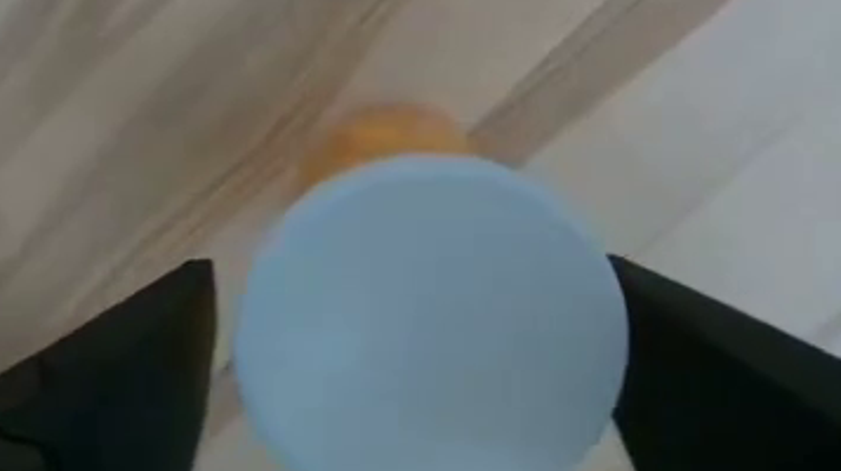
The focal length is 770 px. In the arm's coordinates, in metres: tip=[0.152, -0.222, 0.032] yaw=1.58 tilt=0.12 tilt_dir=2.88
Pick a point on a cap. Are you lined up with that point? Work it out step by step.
Cap: pixel (429, 345)
Spot straight below the gripper: (401, 293)
Offset right in the image ≈ 0.001 m
Offset up in the image ≈ 0.003 m
Image right, in the arm's axes = (cos(yaw), sin(yaw)) = (cos(1.58), sin(1.58)) = (-0.009, 1.000)
Image up, in the arm's axes = (-sin(yaw), cos(yaw)) = (-1.000, -0.009)
Move = offset right × image right + offset up × image up = 0.001 × (-0.009, 1.000) + 0.003 × (-1.000, -0.009) = (-0.003, 0.001) m
Target = tip + move = (0.152, -0.222) + (-0.003, 0.001) = (0.149, -0.221) m
Distance to move = √((-0.003)² + 0.001²) = 0.003 m
Lined up (within 0.02 m)? 0.003 < 0.02, so yes
